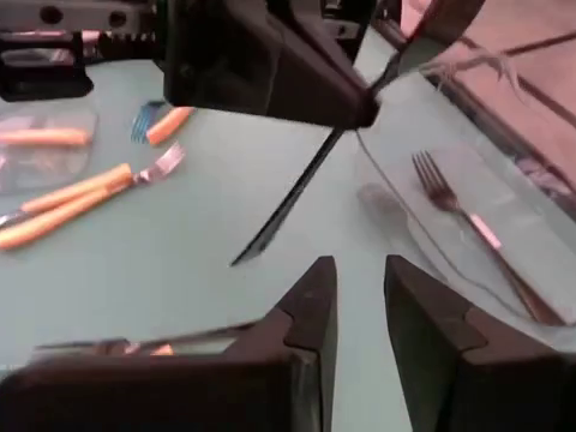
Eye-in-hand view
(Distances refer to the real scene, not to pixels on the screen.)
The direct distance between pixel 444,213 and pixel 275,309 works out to 0.334 m.
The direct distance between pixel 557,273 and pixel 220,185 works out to 0.337 m.
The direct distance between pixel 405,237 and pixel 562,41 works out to 2.548 m.
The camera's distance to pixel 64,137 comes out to 0.503 m.
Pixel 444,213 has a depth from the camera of 0.371 m.
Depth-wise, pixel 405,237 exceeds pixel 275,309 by 0.284 m.
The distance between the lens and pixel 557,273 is 0.315 m.
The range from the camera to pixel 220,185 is 0.434 m.
